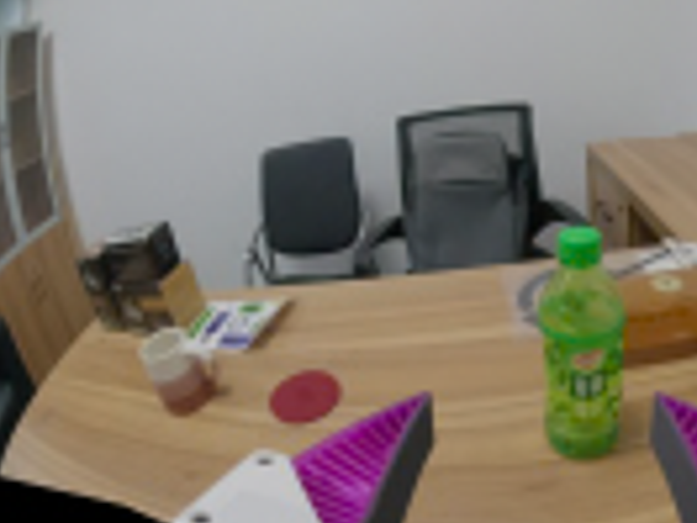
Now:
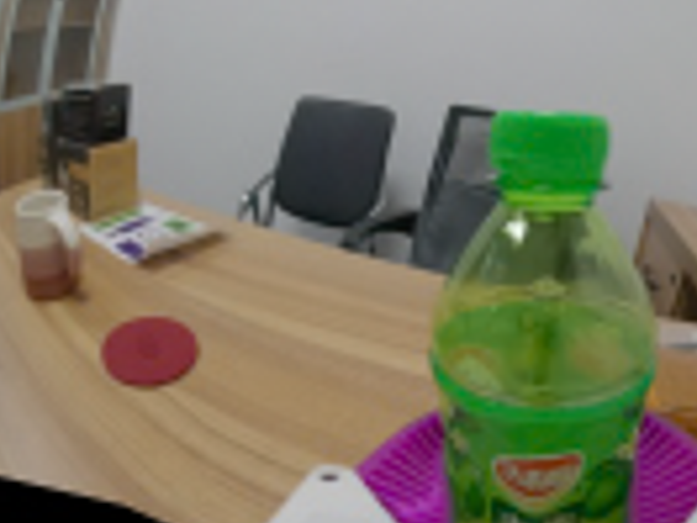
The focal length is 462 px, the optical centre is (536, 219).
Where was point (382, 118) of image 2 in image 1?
[341, 148]
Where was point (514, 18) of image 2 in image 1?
[424, 22]
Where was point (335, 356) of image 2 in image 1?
[420, 348]
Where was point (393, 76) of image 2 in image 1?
[335, 105]
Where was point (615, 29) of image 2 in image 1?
[514, 4]
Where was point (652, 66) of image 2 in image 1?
[555, 26]
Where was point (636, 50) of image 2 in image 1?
[538, 16]
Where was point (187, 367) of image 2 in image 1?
[338, 392]
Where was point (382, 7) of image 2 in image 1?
[305, 49]
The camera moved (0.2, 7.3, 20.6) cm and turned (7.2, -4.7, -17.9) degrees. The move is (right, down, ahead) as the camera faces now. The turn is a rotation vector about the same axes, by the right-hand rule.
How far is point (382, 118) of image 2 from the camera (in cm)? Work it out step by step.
Same point in image 1: (341, 148)
Lens distortion: too large to triangulate
Estimated depth ≈ 127.2 cm
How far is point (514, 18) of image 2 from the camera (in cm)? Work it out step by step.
Same point in image 1: (424, 22)
Lens distortion: too large to triangulate
Estimated depth ≈ 138.2 cm
